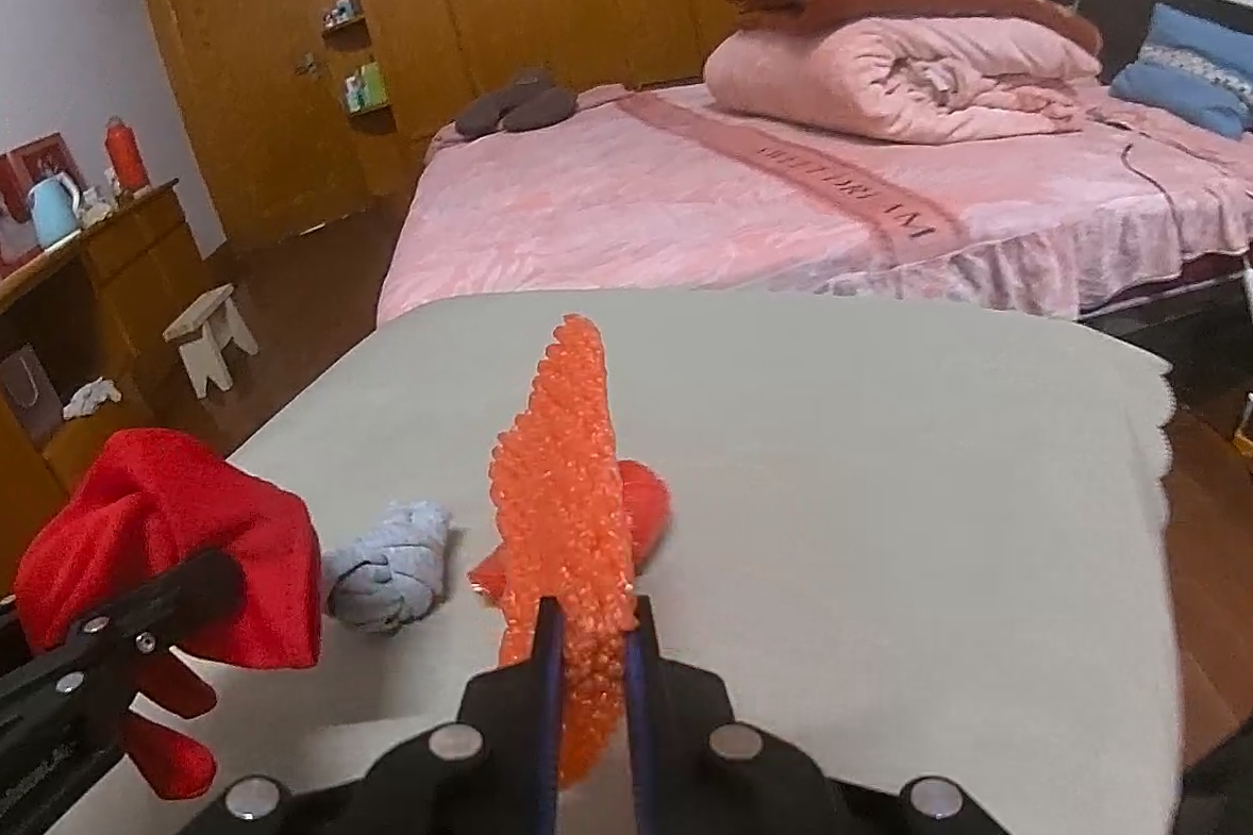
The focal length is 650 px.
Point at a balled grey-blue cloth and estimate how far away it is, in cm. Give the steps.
Position in the image: (389, 566)
Opposite edges: (367, 529), (425, 617)
Span in the image = √((425 - 367)² + (617 - 529)²) = 105 px
True span ≈ 4.5 cm
Depth = focal length × true span / span in the image = 650 × 4.5 / 105 = 27.9 cm
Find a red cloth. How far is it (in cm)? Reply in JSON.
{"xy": [164, 538], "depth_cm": 15.5}
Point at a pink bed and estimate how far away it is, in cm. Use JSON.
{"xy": [804, 186], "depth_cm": 81.2}
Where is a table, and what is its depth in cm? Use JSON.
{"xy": [908, 561], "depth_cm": 24.4}
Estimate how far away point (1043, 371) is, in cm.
31.4
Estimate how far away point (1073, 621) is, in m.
0.199
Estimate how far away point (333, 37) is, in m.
2.629
